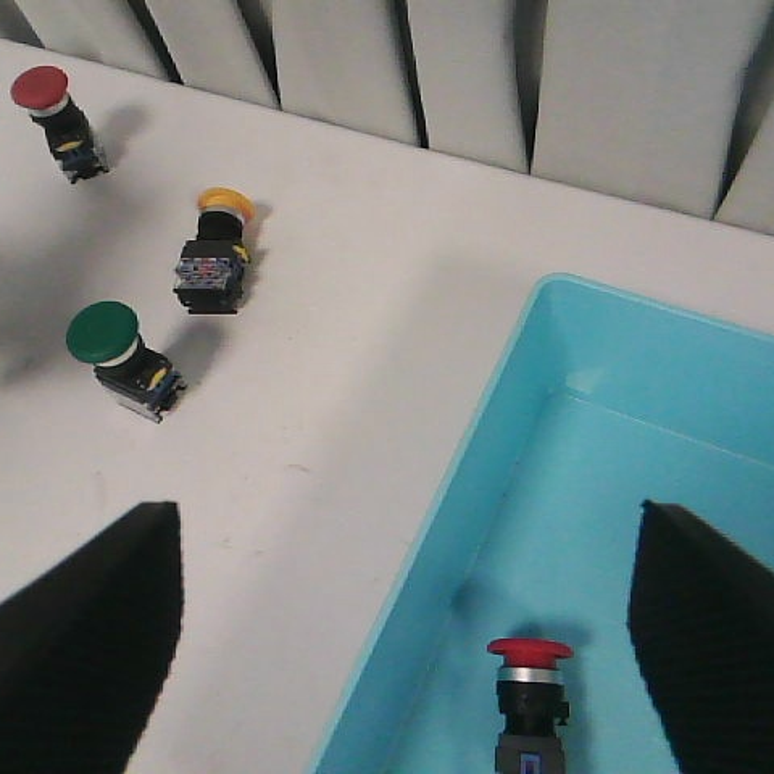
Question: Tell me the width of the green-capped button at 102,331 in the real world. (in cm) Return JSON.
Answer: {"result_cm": 3.9}

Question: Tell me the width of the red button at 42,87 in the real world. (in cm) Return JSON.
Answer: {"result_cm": 3.8}

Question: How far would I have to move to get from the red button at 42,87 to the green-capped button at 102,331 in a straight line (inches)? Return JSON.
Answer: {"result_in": 8.5}

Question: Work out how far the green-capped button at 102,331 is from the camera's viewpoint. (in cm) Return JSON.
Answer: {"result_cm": 42.6}

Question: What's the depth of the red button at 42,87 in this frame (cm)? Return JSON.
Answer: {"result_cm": 53.6}

